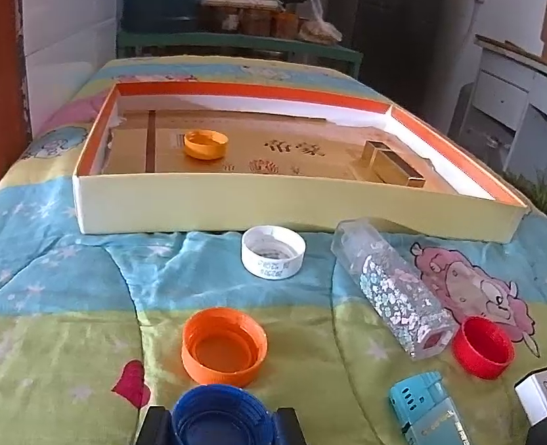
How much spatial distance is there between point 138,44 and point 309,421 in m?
1.286

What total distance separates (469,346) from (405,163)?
0.587 feet

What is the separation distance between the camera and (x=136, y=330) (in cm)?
14.7

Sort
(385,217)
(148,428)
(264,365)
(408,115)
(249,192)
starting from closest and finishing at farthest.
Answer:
(148,428), (264,365), (249,192), (385,217), (408,115)

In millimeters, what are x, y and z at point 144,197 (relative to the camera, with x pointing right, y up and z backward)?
(-63, 14, -194)

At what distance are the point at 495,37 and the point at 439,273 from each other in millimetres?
2434

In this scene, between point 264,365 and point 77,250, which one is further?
point 77,250

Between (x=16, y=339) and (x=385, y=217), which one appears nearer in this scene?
(x=16, y=339)

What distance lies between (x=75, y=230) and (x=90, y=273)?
38 millimetres

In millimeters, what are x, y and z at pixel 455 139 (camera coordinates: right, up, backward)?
(878, 435, -1809)

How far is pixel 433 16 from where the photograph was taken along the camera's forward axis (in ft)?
7.130

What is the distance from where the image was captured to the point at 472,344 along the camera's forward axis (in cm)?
17.1

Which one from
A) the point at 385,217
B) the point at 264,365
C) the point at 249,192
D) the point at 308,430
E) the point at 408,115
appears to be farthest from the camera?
the point at 408,115

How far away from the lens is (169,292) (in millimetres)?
167

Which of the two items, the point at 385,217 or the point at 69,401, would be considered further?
the point at 385,217

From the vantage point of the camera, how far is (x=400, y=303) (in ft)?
0.549

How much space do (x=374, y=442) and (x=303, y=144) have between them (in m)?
0.254

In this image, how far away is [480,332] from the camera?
172mm

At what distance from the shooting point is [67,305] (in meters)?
0.151

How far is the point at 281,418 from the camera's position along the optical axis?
0.347ft

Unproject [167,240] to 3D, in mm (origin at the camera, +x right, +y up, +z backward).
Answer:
(-53, -9, -201)

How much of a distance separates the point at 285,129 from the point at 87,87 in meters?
0.307

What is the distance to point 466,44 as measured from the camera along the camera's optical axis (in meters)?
2.169
